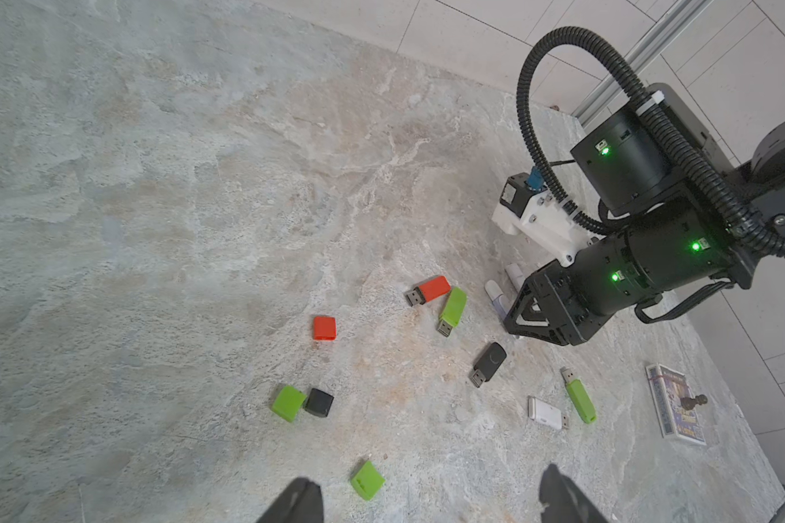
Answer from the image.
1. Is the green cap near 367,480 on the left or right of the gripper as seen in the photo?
left
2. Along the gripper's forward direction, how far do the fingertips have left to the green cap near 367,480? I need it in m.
0.110m
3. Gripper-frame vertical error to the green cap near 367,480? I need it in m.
down: 0.149m
